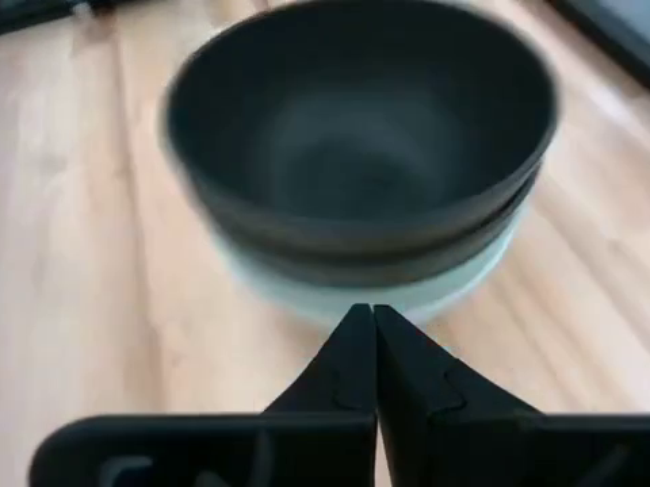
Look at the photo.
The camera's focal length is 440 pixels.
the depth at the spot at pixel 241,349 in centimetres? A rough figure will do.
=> 25 cm.
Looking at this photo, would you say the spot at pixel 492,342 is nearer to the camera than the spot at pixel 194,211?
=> Yes.
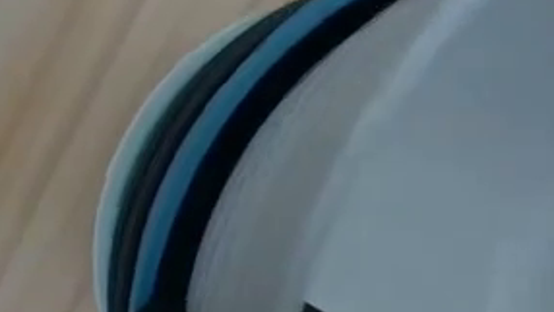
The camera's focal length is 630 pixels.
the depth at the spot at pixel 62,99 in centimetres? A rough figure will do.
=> 22 cm.
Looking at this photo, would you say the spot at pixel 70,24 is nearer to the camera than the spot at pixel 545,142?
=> No.
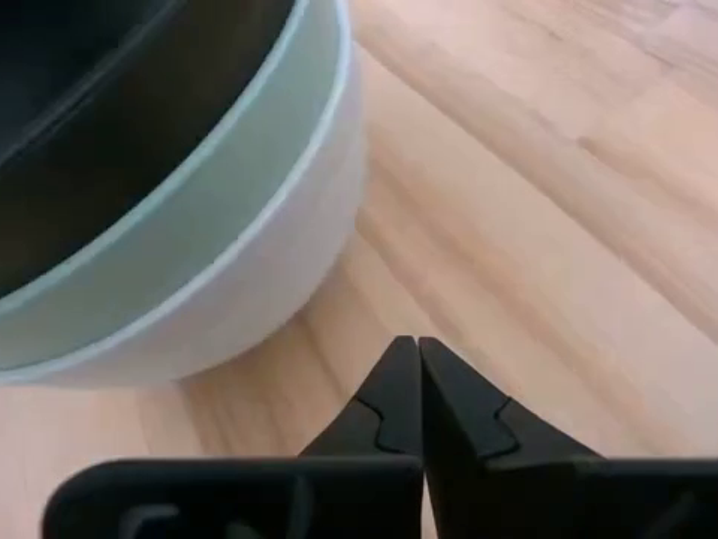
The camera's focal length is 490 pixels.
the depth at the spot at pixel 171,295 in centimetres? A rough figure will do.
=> 9 cm.
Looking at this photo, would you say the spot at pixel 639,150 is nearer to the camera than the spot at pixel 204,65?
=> No.
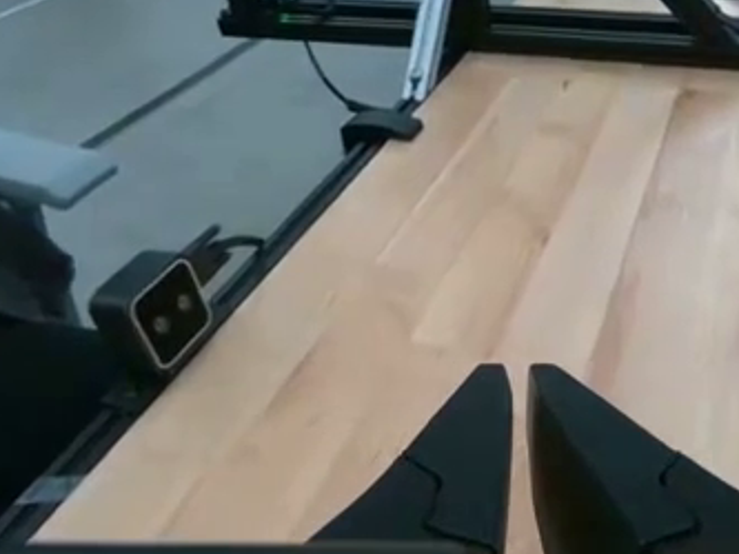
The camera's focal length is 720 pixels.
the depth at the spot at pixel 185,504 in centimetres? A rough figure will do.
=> 31 cm.
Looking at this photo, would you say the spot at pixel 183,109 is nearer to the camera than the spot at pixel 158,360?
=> No.
